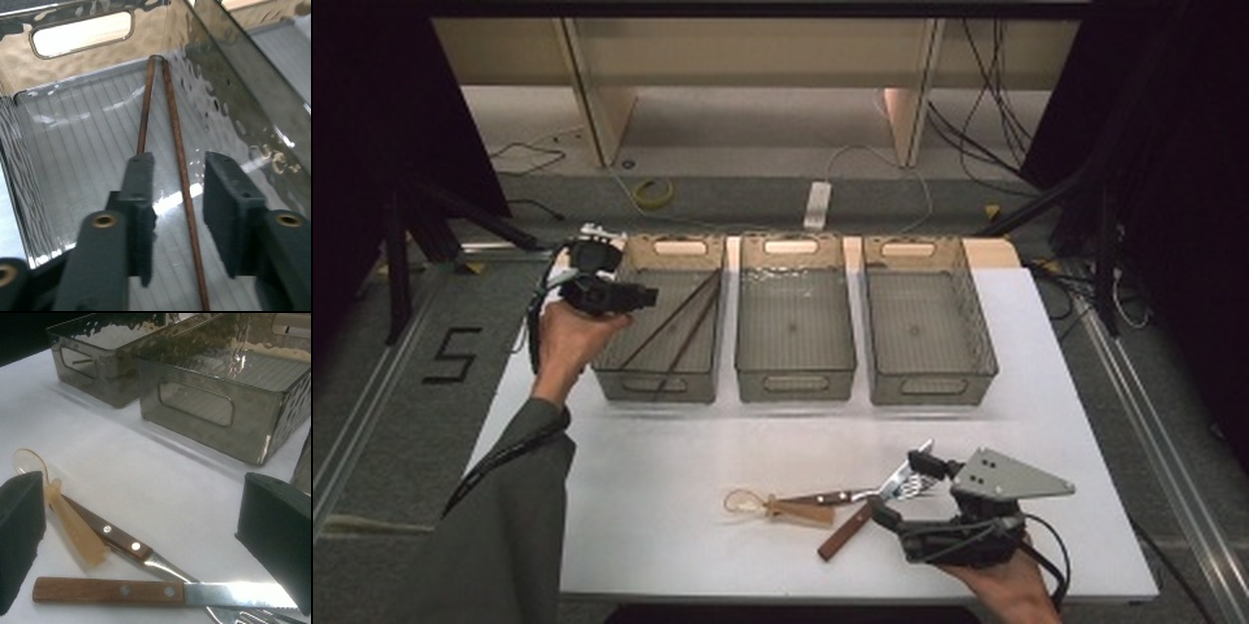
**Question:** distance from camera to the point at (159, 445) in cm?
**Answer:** 30.4cm

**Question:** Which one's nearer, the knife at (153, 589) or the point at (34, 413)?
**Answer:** The knife at (153, 589)

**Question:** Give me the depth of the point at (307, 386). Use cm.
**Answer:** 26.4cm

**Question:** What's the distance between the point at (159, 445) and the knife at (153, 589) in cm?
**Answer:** 16.1cm

